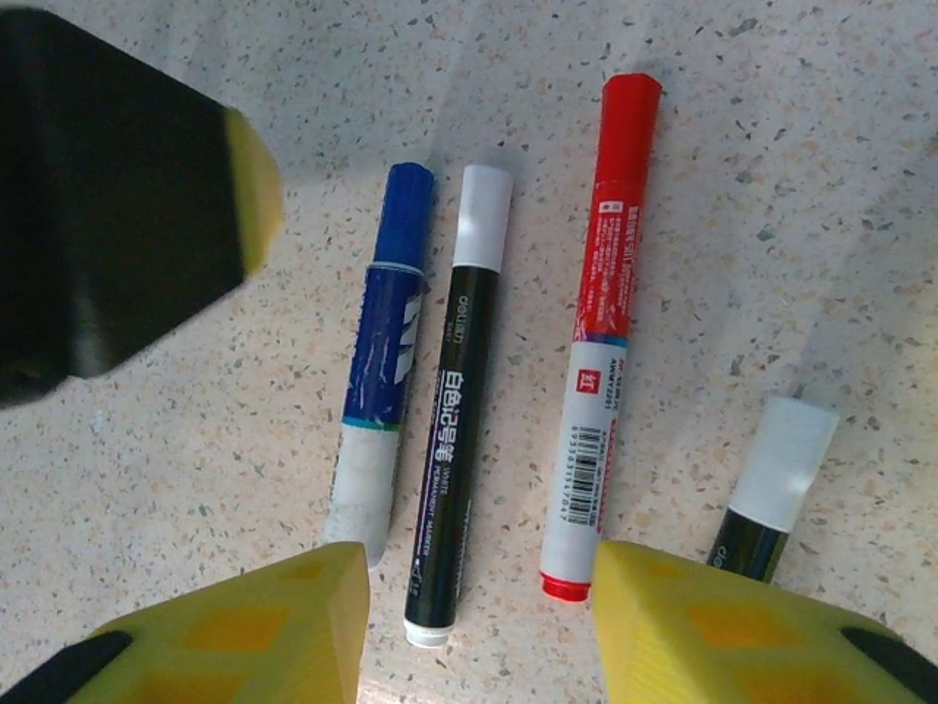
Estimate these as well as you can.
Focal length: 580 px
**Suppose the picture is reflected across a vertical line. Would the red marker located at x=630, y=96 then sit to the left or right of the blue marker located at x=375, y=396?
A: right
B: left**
B

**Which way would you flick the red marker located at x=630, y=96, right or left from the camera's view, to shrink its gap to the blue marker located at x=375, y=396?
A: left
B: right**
A

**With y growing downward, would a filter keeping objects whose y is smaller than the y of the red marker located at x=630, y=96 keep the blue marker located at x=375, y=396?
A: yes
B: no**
B

